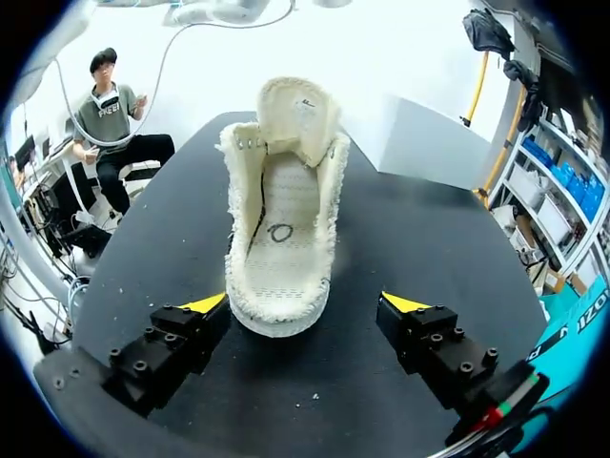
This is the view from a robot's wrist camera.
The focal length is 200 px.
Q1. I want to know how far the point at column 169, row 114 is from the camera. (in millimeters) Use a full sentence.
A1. In camera coordinates, the point at column 169, row 114 has a depth of 1166 mm.

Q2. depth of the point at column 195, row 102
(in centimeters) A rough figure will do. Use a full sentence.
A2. The z-distance from the camera to the point at column 195, row 102 is 116 cm.

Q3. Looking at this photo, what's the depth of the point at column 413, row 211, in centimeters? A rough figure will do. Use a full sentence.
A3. Relative to the camera, the point at column 413, row 211 sits at a depth of 26 cm.

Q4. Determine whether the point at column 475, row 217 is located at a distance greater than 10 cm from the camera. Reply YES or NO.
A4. YES

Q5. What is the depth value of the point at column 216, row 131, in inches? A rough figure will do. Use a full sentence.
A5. The distance between the lens and the point at column 216, row 131 is 16 in.

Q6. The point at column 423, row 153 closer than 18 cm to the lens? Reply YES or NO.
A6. NO

